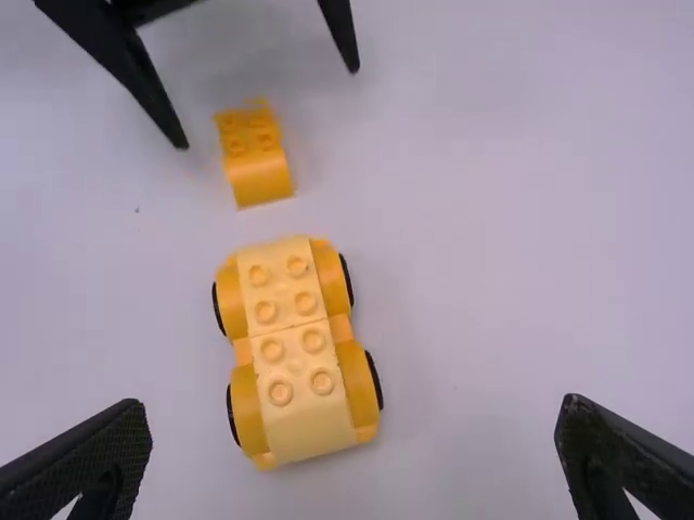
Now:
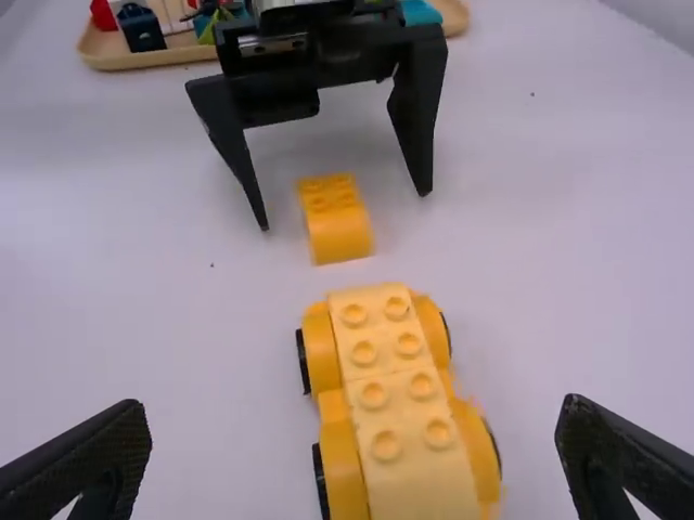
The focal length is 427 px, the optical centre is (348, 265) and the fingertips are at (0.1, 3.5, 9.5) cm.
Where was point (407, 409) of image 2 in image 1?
[298, 361]
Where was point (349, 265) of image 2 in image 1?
[270, 208]
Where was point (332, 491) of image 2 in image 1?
[239, 425]
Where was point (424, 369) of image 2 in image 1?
[316, 325]
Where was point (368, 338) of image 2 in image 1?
[267, 299]
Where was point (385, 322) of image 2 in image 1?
[286, 280]
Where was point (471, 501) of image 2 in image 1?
[347, 429]
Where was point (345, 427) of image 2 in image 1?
[251, 372]
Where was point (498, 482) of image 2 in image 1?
[375, 408]
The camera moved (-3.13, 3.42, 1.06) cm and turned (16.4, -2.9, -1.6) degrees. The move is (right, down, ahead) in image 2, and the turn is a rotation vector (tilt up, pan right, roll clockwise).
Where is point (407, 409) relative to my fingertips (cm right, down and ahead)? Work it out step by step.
Same point in image 1: (298, 361)
Lens distortion: small
Without the rotation = (298, 361) rotated by (-16.4, 2.9, 1.6) degrees = (311, 500)
Disparity in x = 311 - 407 = -96 px
Pixels from centre = 311 - 348 = -37 px
Depth = (focal length * move right - pixels from centre * move ahead) / disparity = (427 * (-3.13) - (-37) * 1.06) / (-96) = (-1336.51 - (-39.22)) / (-96) = -1297.29 / (-96) = 13.5 cm
Right of the camera = (x - centre x) * depth / focal length = (407 - 348) * 13.5 / 427 = 1.9 cm
Down from the camera = (y - centre y) * depth / focal length = (409 - 265) * 13.5 / 427 = 4.6 cm
Offset = (right, down, depth) - fingertips = (1.9, 4.6, 13.5) - (0.1, 3.5, 9.5) = (1.8, 1.1, 4.0) cm
Would the fingertips close on that exact spot? no
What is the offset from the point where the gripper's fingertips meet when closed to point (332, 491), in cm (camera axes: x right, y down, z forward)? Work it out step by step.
Same point in image 1: (239, 425)
Lens distortion: small
Without the rotation = (239, 425) rotated by (-16.4, 2.9, 1.6) degrees = (239, 579)
Disparity in x = 239 - 332 = -93 px
Pixels from centre = 239 - 348 = -109 px
Depth = (focal length * move right - pixels from centre * move ahead) / disparity = (427 * (-3.13) - (-109) * 1.06) / (-93) = (-1336.51 - (-115.54)) / (-93) = -1220.97 / (-93) = 13.1 cm
Right of the camera = (x - centre x) * depth / focal length = (332 - 348) * 13.1 / 427 = -0.5 cm
Down from the camera = (y - centre y) * depth / focal length = (491 - 265) * 13.1 / 427 = 6.9 cm
Offset = (right, down, depth) - fingertips = (-0.5, 6.9, 13.1) - (0.1, 3.5, 9.5) = (-0.6, 3.4, 3.6) cm
Would the fingertips close on that exact spot? no
